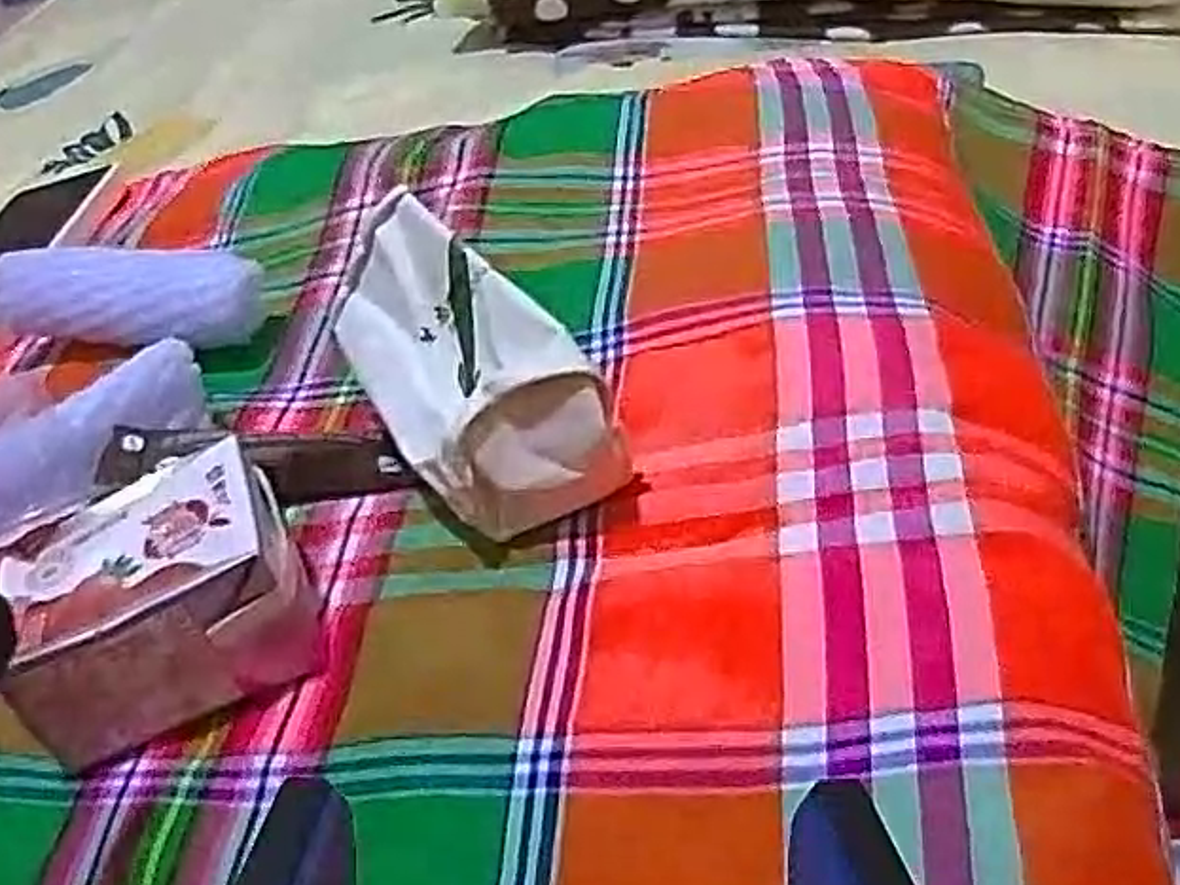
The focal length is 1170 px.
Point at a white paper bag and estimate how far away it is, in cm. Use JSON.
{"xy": [487, 391], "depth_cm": 25.2}
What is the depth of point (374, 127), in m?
0.715
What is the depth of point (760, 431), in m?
0.273
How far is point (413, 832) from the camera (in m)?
0.219
